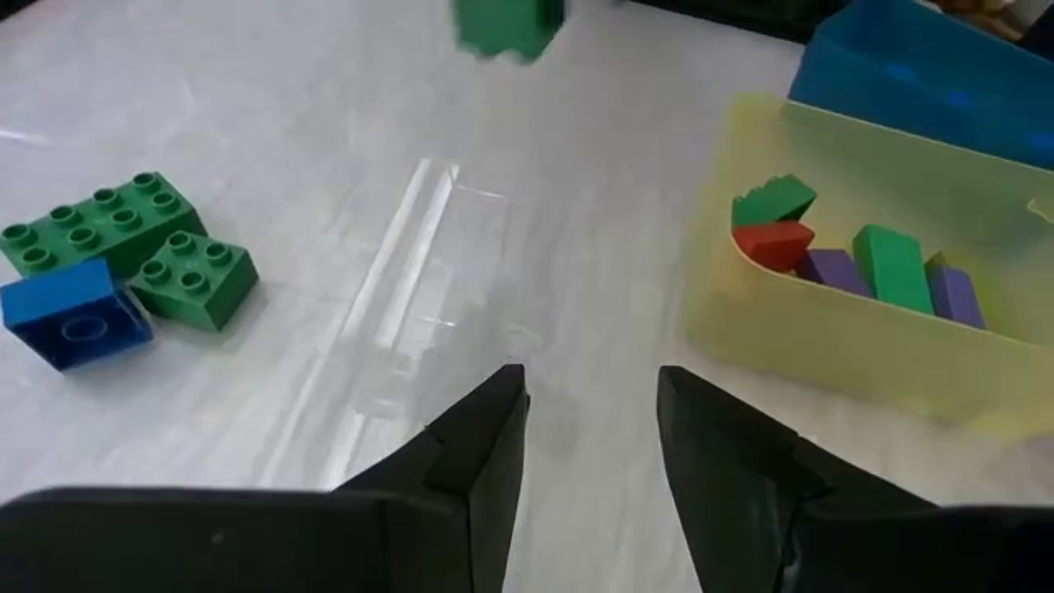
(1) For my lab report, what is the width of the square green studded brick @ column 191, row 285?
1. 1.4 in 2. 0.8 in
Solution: 1
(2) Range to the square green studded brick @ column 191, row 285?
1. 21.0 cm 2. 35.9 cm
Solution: 1
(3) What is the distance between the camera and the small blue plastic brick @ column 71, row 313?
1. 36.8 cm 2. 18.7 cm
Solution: 2
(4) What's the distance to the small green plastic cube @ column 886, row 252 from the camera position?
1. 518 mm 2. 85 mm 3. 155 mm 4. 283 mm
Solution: 4
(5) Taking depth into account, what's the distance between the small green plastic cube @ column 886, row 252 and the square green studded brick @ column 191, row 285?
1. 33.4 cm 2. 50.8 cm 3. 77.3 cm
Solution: 1
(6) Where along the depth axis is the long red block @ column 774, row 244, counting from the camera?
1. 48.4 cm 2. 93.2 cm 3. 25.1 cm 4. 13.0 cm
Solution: 3
